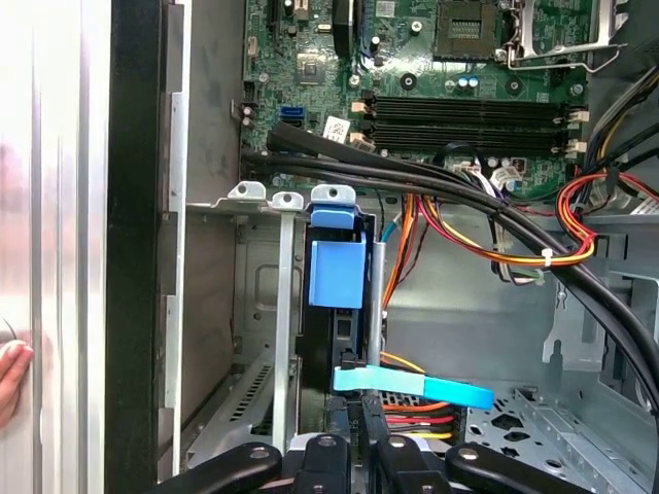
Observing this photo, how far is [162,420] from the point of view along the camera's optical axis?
15.8 centimetres

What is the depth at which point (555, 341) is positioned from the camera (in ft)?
0.853

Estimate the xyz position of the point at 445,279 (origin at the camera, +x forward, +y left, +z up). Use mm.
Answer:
(319, -91, -22)

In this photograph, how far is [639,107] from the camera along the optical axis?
28.5 cm

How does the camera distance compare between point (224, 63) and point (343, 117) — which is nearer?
point (224, 63)

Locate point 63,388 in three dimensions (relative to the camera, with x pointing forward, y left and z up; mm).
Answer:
(337, 223, -115)

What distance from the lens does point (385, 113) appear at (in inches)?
11.43

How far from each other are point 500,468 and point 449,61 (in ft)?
0.899

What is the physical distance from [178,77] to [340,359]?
126mm

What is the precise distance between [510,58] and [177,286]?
27.3 centimetres

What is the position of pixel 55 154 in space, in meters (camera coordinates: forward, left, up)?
(0.327, 0.223, 0.079)

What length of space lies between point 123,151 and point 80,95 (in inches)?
9.24

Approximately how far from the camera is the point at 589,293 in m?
0.213

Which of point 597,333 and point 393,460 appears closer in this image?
point 393,460

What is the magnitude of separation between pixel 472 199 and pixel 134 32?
18.5 centimetres

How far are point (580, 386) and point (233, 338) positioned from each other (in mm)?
251

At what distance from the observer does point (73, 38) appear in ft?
1.055

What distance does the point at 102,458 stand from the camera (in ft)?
0.504

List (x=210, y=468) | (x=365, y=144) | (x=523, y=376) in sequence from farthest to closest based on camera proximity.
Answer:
1. (x=523, y=376)
2. (x=365, y=144)
3. (x=210, y=468)

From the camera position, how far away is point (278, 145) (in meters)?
0.253

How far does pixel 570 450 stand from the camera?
0.743ft

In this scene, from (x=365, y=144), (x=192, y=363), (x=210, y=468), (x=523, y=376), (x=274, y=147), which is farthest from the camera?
(x=523, y=376)

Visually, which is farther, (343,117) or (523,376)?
(523,376)
